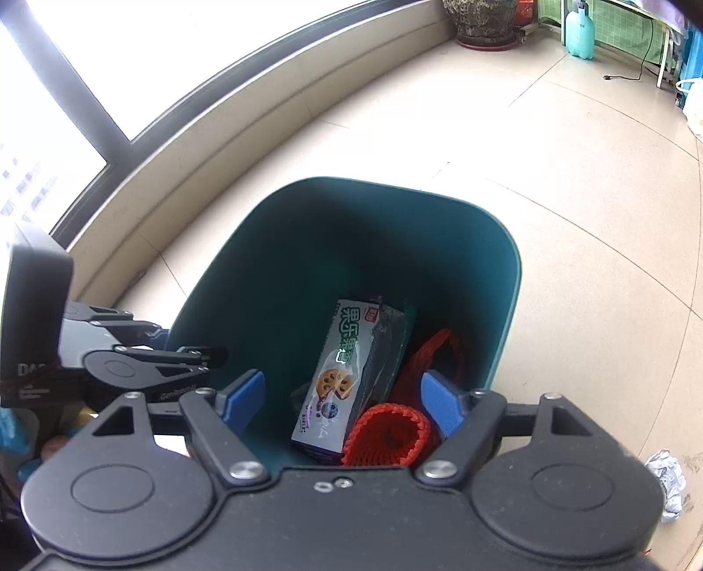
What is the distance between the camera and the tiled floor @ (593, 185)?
47.7 centimeters
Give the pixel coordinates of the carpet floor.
not in frame
